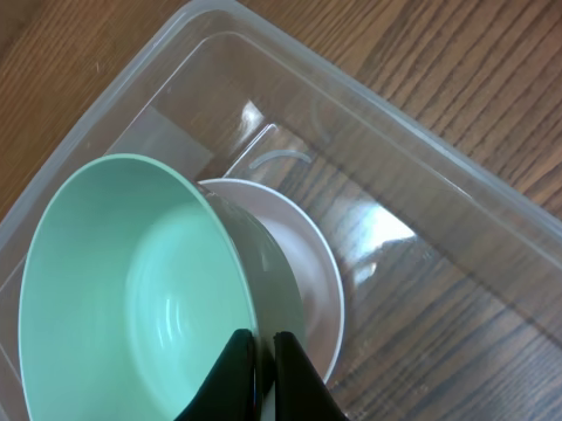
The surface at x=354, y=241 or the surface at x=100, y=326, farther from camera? surface at x=354, y=241
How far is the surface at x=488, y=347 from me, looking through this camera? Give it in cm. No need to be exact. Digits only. 19
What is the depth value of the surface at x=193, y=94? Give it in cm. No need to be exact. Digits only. 17
